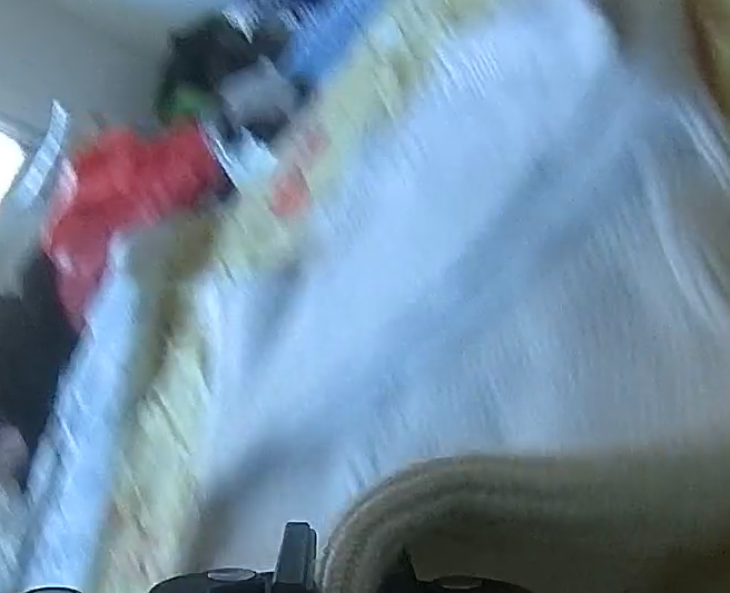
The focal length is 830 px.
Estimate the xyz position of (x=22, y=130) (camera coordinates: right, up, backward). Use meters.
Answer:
(-1.184, 0.591, -2.675)

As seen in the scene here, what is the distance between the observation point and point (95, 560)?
778 millimetres

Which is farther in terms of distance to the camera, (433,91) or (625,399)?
(433,91)

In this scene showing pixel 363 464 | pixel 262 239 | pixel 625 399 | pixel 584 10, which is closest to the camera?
pixel 625 399

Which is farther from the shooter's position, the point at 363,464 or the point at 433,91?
the point at 433,91

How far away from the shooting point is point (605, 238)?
0.998 feet

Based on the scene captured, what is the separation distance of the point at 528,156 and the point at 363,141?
11.59 inches

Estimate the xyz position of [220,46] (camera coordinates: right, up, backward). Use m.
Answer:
(-0.486, 0.862, -2.720)

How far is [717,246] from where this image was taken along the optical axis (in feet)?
0.761

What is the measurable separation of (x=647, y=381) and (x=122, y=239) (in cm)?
90.7

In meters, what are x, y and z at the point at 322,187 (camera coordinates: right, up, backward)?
(-0.036, 0.092, -0.691)

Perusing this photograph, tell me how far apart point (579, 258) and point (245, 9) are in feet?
5.713

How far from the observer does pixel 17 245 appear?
7.942ft

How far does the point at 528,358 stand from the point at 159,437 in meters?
0.549

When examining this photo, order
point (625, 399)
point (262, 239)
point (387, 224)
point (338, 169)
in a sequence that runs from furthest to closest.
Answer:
point (262, 239), point (338, 169), point (387, 224), point (625, 399)

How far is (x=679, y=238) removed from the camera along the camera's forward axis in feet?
0.829

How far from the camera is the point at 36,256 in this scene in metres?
1.383

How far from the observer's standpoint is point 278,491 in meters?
0.474

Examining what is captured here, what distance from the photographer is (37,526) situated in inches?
34.98

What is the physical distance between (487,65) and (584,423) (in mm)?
272

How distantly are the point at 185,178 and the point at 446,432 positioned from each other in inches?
35.23

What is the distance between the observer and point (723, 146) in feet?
0.834

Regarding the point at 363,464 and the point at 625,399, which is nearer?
the point at 625,399
